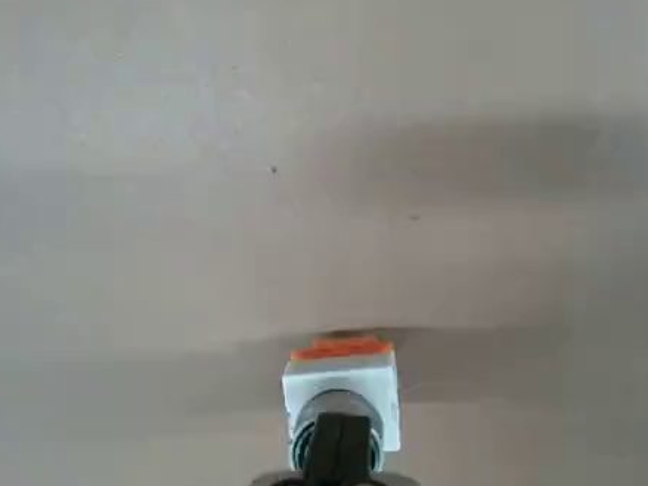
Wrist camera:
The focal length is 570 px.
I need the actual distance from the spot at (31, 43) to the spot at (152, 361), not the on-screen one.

Around 12.4 cm.

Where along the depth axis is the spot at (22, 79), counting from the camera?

Around 21.7 cm.

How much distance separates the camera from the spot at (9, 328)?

Around 23.6 cm.

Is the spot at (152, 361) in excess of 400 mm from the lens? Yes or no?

No.

